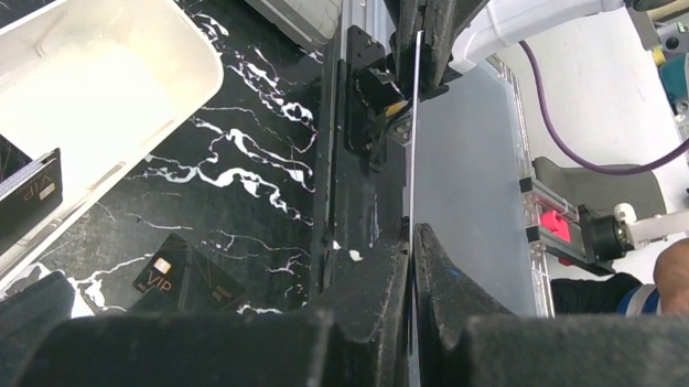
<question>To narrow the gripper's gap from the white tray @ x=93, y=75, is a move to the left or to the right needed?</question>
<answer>left</answer>
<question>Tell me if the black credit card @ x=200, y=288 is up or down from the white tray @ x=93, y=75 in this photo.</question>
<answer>down</answer>
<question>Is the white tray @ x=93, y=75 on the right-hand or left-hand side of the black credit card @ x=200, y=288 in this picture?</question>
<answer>left</answer>
